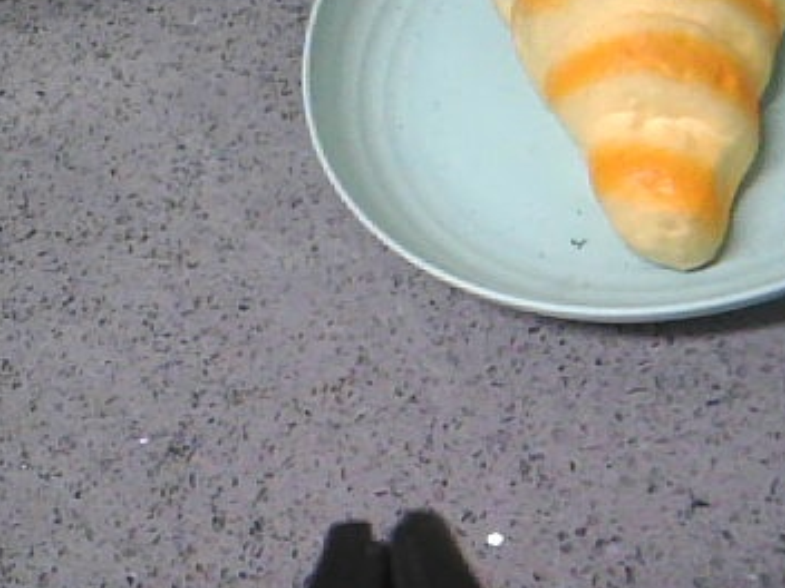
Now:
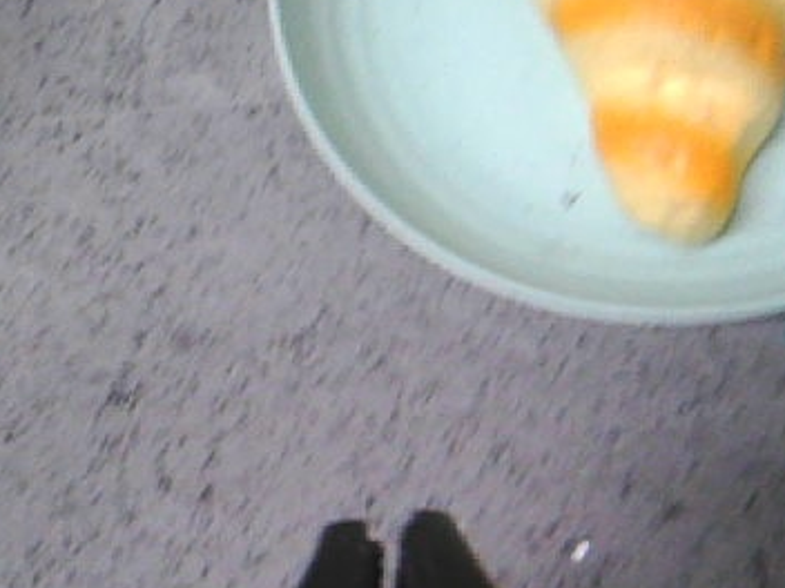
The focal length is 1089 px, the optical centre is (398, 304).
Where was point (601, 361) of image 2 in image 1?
[618, 380]
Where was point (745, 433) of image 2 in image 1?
[760, 427]
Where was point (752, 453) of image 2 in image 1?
[768, 444]
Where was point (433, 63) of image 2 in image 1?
[453, 147]
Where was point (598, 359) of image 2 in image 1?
[615, 378]
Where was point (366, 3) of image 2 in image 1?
[393, 105]
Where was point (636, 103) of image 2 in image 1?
[626, 140]
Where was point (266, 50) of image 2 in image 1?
[308, 153]
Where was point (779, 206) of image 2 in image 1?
[769, 228]
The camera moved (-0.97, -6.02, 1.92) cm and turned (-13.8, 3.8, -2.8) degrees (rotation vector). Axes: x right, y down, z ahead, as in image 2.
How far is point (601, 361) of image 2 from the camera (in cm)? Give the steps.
In image 1: (618, 380)
Lens distortion: small
Corrected for the turn = (618, 380) rotated by (13.8, -3.8, 2.8) degrees = (548, 125)
Parallax in y = 125 - 361 = -236 px
Pixels from centre = 125 - 304 = -179 px
Depth = (focal length * move down - pixels from centre * move ahead) / parallax = (1089 * (-6.02) - (-179) * 1.92) / (-236) = (-6555.78 - (-343.68)) / (-236) = -6212.1 / (-236) = 26.3 cm
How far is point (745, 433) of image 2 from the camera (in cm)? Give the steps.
In image 1: (760, 427)
Lens distortion: small
Corrected for the turn = (760, 427) rotated by (13.8, -3.8, 2.8) degrees = (681, 179)
Parallax in y = 179 - 433 = -254 px
Pixels from centre = 179 - 304 = -125 px
Depth = (focal length * move down - pixels from centre * move ahead) / parallax = (1089 * (-6.02) - (-125) * 1.92) / (-254) = (-6555.78 - (-240)) / (-254) = -6315.78 / (-254) = 24.9 cm
